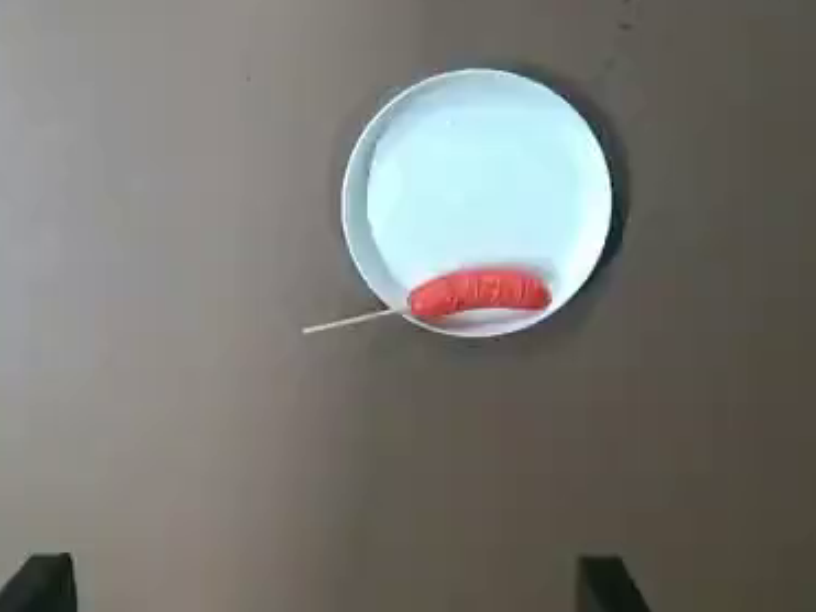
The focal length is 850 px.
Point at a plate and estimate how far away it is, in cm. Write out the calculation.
Pixel: (480, 186)
Edge pixels: (342, 202), (610, 202)
Size in pixels = 610 − 342 = 268 px
Real size ≈ 18.3 cm
Depth = focal length × real size / size in pixels = 850 × 18.3 / 268 = 58.0 cm
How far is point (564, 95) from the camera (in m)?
0.582
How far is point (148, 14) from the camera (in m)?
0.587
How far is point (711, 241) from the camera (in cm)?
59.5
